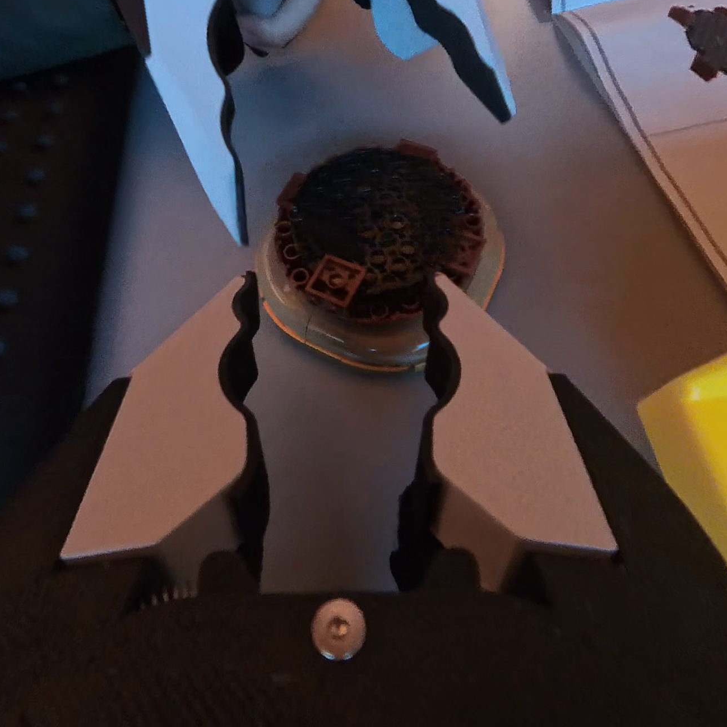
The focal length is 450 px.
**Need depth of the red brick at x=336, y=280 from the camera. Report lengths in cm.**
About 15.5 cm from the camera.

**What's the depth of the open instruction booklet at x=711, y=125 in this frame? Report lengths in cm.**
It's 21.0 cm away.

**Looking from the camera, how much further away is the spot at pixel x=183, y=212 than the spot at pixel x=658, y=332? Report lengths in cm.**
Looks like 2.9 cm.

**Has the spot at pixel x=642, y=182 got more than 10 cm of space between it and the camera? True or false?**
true

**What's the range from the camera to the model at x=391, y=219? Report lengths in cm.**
That's 16.2 cm.

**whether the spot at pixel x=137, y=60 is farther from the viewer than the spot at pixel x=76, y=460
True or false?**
true

